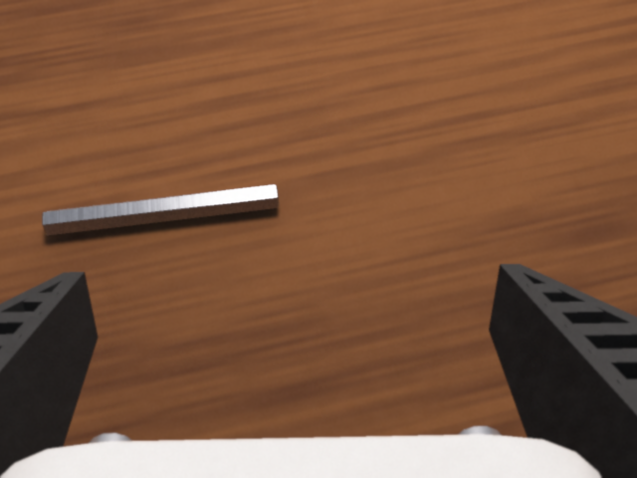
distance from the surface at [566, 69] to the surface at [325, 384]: 14.5 cm
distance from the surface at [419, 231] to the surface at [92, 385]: 11.1 cm
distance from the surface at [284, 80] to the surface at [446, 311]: 9.9 cm
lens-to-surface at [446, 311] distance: 19.0 cm
